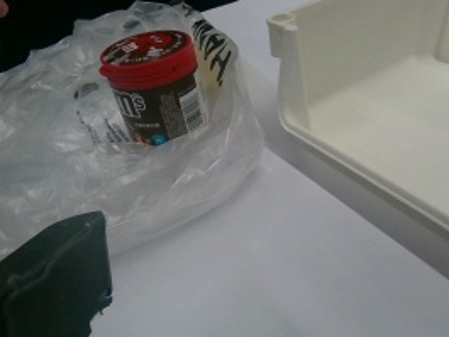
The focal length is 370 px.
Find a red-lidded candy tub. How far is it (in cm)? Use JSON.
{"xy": [155, 88], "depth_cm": 24.2}
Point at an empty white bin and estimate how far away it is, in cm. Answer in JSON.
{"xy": [293, 51], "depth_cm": 23.4}
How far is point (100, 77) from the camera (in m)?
0.362
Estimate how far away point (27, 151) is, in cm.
25.2
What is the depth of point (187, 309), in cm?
18.5
